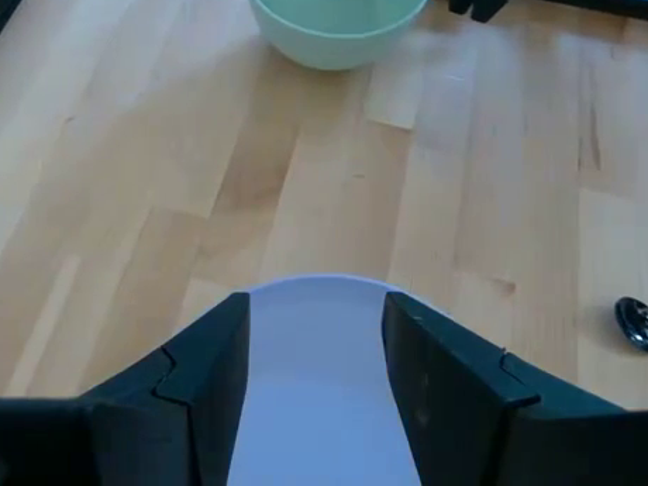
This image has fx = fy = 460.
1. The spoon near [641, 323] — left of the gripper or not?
nope
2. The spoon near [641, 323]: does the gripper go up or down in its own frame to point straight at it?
down
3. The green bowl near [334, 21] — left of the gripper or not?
nope
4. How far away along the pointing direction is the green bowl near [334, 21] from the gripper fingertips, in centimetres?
39.2 centimetres
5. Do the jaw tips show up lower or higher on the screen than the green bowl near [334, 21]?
lower
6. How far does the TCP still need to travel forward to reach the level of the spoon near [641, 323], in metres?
0.192 metres
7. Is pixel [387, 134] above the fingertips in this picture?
yep
